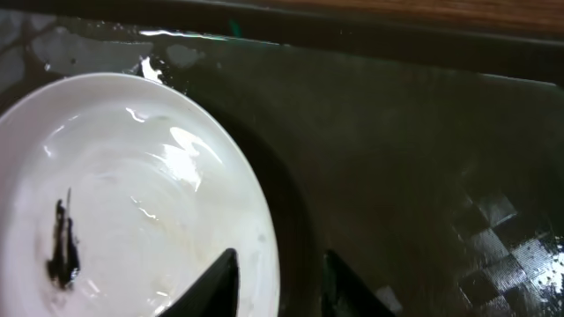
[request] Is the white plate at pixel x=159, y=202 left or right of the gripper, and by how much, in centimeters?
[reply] Left by 6.4 cm
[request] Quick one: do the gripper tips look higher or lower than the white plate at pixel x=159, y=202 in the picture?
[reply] Lower
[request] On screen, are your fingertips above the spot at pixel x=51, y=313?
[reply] Yes
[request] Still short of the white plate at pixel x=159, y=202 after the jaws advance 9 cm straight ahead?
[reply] No
